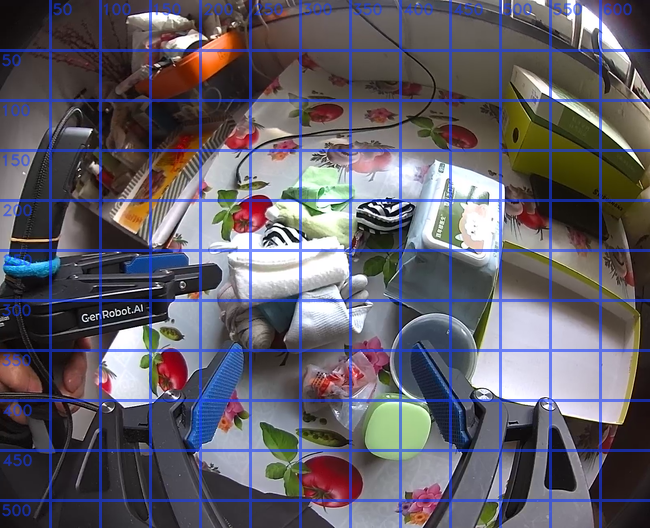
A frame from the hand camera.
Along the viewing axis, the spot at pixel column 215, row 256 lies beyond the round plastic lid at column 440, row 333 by 15.5 cm.
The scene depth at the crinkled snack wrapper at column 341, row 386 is 21.0 cm.
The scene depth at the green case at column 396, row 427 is 15.5 cm.
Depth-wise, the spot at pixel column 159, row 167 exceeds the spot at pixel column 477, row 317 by 30.3 cm.
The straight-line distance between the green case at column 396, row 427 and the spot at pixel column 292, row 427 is 12.0 cm.
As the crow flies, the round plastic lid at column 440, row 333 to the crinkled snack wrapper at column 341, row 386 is 9.9 cm.
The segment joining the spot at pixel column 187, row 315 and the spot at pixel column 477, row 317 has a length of 34.7 cm.
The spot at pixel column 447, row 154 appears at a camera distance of 31.1 cm.
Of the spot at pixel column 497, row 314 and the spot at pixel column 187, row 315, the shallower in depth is the spot at pixel column 497, row 314.
